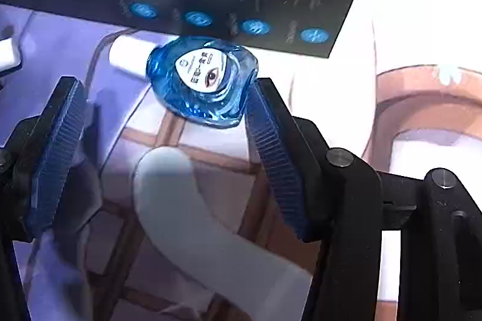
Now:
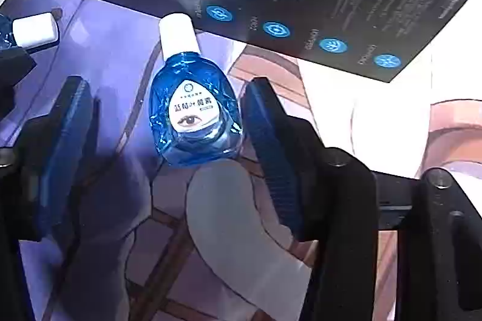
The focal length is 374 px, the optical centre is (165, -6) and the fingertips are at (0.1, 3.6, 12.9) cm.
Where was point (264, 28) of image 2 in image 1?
[187, 19]
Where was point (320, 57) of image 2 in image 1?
[248, 41]
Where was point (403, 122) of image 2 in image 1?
[348, 95]
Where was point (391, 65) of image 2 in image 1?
[320, 39]
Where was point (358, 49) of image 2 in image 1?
[281, 27]
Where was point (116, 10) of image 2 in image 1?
[61, 20]
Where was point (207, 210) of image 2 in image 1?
[154, 198]
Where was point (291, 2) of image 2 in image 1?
out of view
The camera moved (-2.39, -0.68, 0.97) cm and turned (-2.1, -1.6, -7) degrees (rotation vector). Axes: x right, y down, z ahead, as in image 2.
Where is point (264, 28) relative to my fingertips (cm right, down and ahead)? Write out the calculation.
Match in image 1: (187, 19)
Lens distortion: small
Without the rotation = (187, 19) rotated by (2.1, 1.6, 7) degrees = (195, 8)
Shift in x = 195 - 264 = -69 px
Pixels from centre = 195 - 165 = 30 px
Depth = (focal length × move right - pixels from centre × move ahead) / shift = (374 × (-2.39) - 30 × 0.97) / (-69) = (-893.86 - 29.1) / (-69) = -922.96 / (-69) = 13.4 cm
Right of the camera = (x - centre x) × depth / focal length = (264 - 165) × 13.4 / 374 = 3.5 cm
Down from the camera = (y - centre y) × depth / focal length = (28 - (-6)) × 13.4 / 374 = 1.2 cm
Offset = (right, down, depth) - fingertips = (3.5, 1.2, 13.4) - (0.1, 3.6, 12.9) = (3.4, -2.4, 0.5) cm
Is that point where the fingertips would close? no
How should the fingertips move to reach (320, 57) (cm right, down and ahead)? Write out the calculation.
Match in image 1: (248, 41)
Lens distortion: too large to triangulate
Depth ≈ 13.0 cm
Right of the camera ≈ 5.8 cm
Down from the camera ≈ 2.4 cm
Offset = (right, down, depth) - fingertips = (5.8, 2.4, 13.0) - (0.1, 3.6, 12.9) = (5.7, -1.2, 0.1) cm
Is that point where the fingertips would close? no
